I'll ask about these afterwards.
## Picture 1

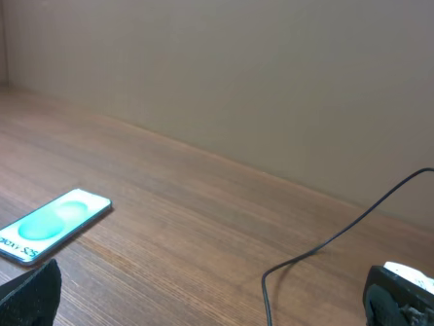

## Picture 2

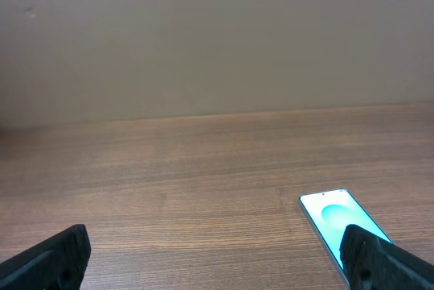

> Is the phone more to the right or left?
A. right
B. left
A
